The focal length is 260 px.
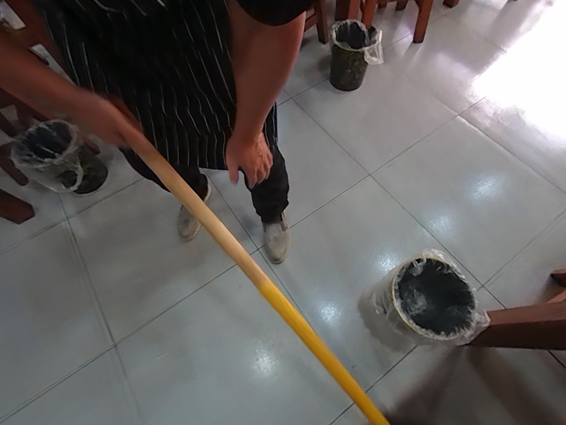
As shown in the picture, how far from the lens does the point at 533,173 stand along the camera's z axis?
3.705 ft

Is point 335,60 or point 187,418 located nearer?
point 187,418

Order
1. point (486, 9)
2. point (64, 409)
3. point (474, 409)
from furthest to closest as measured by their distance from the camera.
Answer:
point (486, 9)
point (64, 409)
point (474, 409)

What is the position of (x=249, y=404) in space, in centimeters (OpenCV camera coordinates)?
(-11.3, 64.1, 88.6)

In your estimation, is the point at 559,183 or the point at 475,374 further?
the point at 559,183

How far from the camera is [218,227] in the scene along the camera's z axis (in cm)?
53.1

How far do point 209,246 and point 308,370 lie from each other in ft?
1.957

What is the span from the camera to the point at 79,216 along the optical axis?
1152 millimetres

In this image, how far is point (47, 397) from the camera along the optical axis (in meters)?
1.273

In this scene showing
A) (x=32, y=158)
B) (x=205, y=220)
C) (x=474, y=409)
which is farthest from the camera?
(x=32, y=158)

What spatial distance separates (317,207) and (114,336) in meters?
0.887

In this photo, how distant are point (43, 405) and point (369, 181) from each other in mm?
1826

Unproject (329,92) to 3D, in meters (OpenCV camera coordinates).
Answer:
(0.261, -0.678, 1.501)

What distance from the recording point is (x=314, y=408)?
2.790 feet

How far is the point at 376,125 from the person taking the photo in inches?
55.14

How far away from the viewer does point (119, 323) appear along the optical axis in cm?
92.3

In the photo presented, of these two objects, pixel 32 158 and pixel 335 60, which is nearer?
pixel 32 158

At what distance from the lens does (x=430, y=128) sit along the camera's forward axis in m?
1.291

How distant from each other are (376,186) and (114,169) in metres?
1.258

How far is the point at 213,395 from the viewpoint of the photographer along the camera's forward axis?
2.899ft

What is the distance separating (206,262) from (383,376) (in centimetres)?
74.4

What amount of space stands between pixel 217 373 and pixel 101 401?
1.315ft

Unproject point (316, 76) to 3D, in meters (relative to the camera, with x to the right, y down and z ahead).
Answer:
(0.191, -0.779, 1.512)
